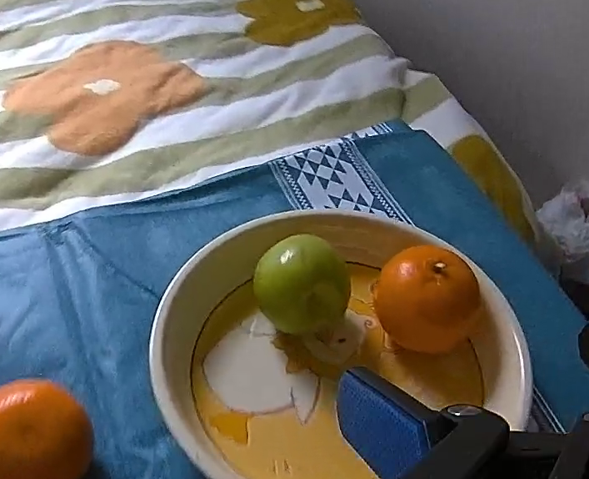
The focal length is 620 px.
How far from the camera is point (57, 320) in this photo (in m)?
0.341

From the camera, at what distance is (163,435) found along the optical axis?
0.970 ft

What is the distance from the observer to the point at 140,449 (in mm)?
289

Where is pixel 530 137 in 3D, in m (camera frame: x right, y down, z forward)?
(0.410, -0.169, 1.004)

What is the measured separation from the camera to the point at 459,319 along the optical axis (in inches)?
12.63

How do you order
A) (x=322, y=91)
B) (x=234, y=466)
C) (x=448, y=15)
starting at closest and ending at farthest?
(x=234, y=466)
(x=322, y=91)
(x=448, y=15)

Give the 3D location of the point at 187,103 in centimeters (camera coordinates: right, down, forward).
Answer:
(-14.8, -19.2, 85.5)

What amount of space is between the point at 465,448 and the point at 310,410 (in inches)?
9.02

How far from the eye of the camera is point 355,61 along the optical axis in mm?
910

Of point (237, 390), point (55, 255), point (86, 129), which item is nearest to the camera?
point (237, 390)

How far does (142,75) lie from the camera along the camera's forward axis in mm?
888

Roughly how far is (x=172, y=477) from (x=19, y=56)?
0.849 metres

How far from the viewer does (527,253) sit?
1.337 feet

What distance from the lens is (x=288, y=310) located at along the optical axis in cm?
32.2

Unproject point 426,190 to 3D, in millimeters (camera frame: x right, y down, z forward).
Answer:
(98, -35, 449)

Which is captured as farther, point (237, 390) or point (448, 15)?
point (448, 15)

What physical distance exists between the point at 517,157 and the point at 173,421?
92.8cm

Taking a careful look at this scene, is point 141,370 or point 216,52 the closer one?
point 141,370

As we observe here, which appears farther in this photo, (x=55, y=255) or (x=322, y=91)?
(x=322, y=91)

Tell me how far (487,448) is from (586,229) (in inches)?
34.43

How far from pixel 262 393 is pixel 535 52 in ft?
2.720

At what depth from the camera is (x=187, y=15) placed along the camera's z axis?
103.7 cm

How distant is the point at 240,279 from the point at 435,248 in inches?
4.51
